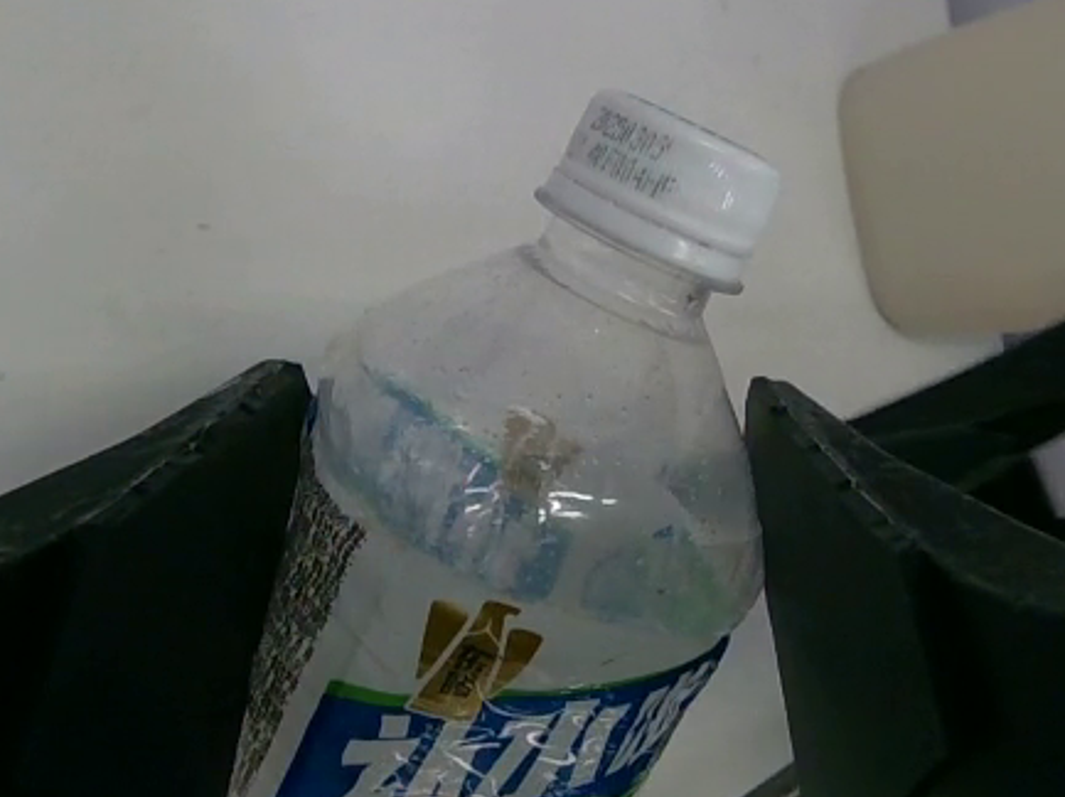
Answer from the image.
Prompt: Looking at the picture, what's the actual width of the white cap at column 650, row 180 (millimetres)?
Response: 20

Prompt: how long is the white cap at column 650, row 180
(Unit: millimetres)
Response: 31

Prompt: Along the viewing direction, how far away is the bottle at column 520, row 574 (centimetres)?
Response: 11.6

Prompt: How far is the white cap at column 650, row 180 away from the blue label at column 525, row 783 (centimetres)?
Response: 8.2

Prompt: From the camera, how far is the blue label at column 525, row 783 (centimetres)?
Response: 12.3

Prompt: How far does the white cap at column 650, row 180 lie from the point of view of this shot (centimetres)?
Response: 13.6

